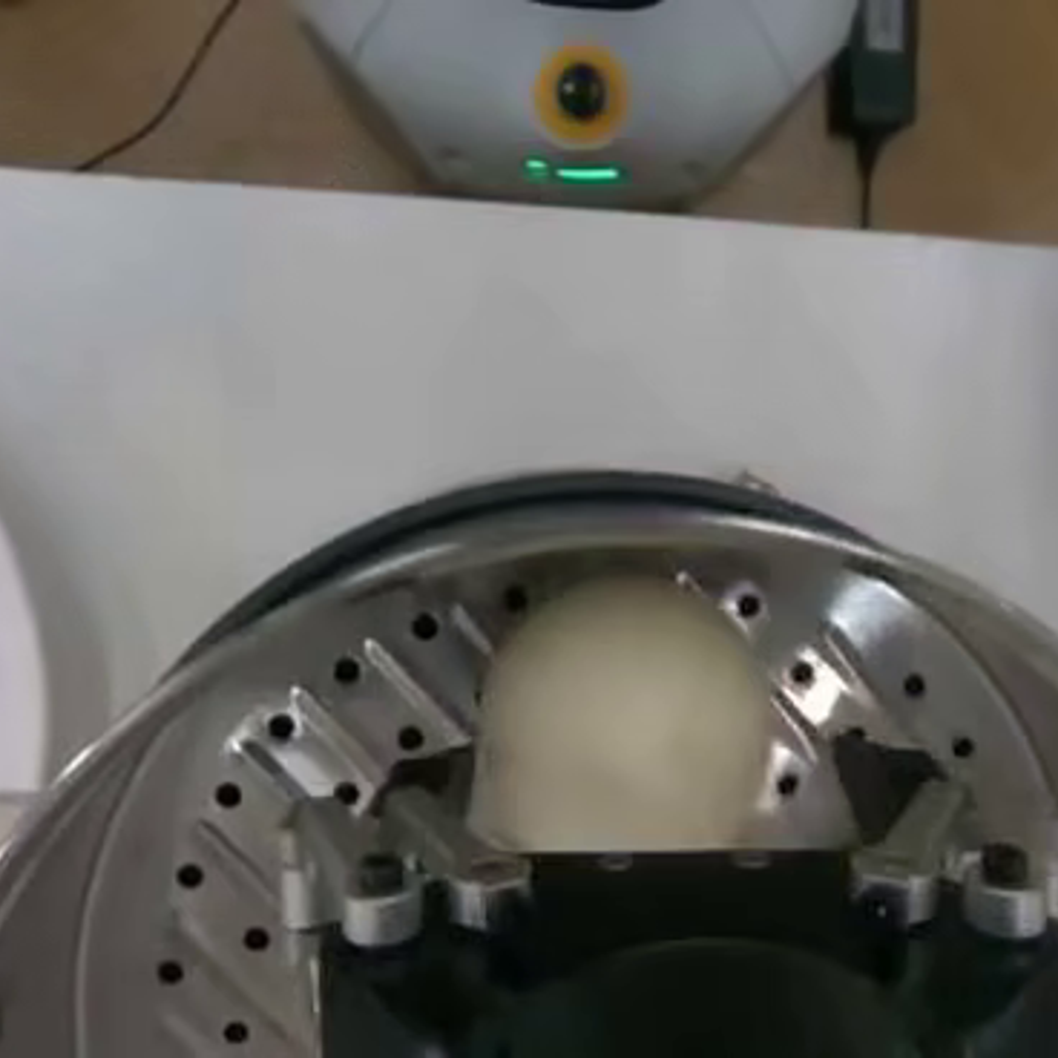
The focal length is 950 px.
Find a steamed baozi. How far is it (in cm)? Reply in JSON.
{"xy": [616, 714], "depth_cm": 21.0}
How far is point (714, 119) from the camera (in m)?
0.864
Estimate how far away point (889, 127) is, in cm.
108.4
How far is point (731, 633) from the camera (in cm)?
23.1
